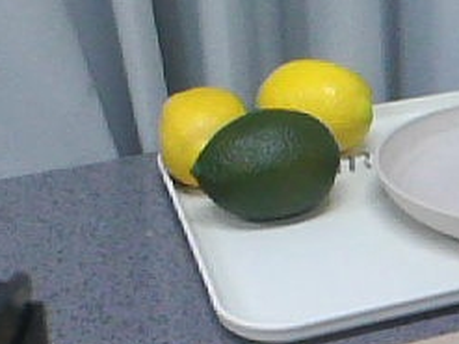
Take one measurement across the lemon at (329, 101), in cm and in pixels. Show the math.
Physical span: about 7.6 cm
Edges: (273, 71), (370, 123)
Span in the image = sqrt((370 - 273)^2 + (123 - 71)^2) = 110 px
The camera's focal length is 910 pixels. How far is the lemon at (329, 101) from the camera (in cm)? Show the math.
Distance from the camera = focal length * physical span / span in the image = 910 * 7.6 / 110 = 62.9 cm
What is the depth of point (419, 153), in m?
0.613
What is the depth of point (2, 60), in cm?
62.9
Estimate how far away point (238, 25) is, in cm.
69.6
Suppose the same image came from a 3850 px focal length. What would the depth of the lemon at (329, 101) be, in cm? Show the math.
Distance from the camera = focal length * physical span / span in the image = 3850 * 7.6 / 110 = 266.0 cm
